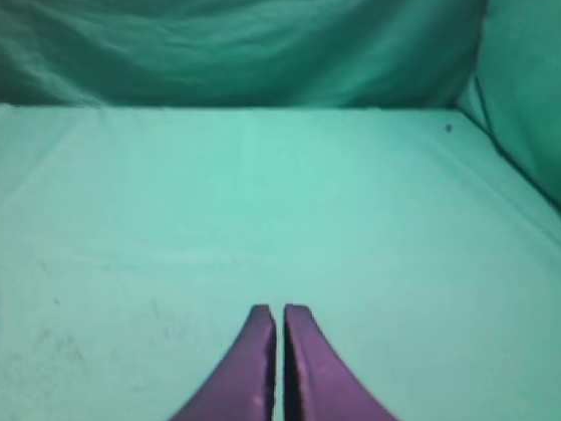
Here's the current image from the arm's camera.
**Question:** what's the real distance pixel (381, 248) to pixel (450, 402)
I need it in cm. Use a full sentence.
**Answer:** Taking depth into account, pixel (381, 248) and pixel (450, 402) are 15.3 cm apart.

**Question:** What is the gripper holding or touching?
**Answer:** The gripper doesn't appear to be holding anything.

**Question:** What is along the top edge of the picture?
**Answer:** Draped green cloth

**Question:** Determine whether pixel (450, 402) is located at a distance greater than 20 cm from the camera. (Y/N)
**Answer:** Y

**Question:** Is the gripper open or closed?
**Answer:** Closed, or very nearly

